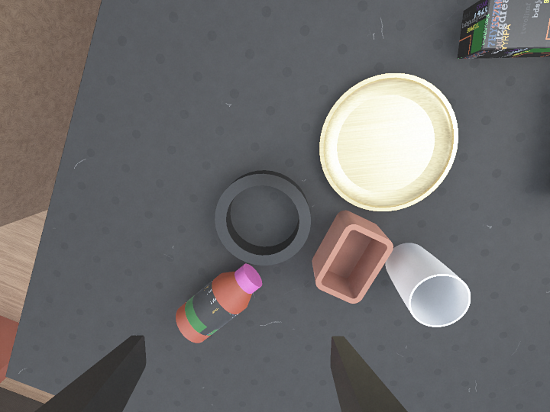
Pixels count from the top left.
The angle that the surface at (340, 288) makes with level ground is 89 deg.
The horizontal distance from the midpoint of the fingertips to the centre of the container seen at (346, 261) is 9.2 cm.
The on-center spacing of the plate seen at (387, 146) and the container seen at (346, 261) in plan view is 11.7 cm.
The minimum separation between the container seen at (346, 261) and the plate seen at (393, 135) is 1.0 cm.
